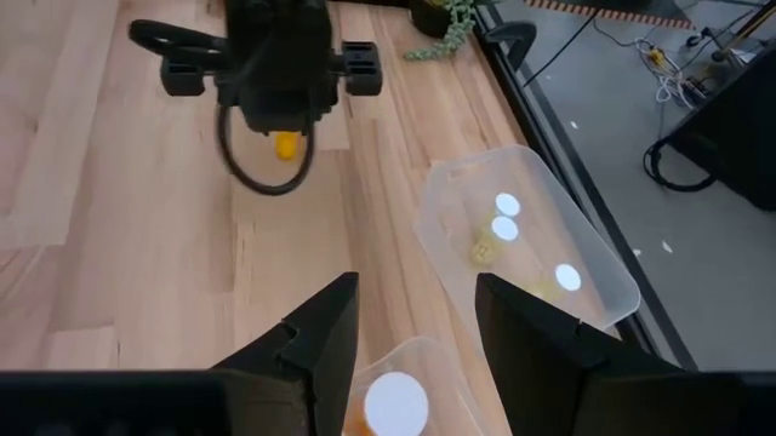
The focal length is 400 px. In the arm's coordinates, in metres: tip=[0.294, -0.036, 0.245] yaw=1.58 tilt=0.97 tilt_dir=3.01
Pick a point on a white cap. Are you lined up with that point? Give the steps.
White cap: at (397, 400)
Where the gripper would land if it went straight down: (335, 417)
Gap right in the picture ≈ 0.035 m
Gap up in the picture ≈ 0.003 m
Picture right, in the arm's axes = (cos(yaw), sin(yaw)) = (cos(1.58), sin(1.58)) = (-0.009, 1.000)
Picture up, in the arm's axes = (-sin(yaw), cos(yaw)) = (-1.000, -0.009)
Move = gap right · picture right + gap up · picture up = 0.035 · (-0.009, 1.000) + 0.003 · (-1.000, -0.009) = (-0.003, 0.035) m
New position = tip + move = (0.294, -0.036) + (-0.003, 0.035) = (0.291, -0.001) m
Distance to move = √((-0.003)² + 0.035²) = 0.035 m
Lined up (within 0.02 m)? 0.035 ≥ 0.02, so no
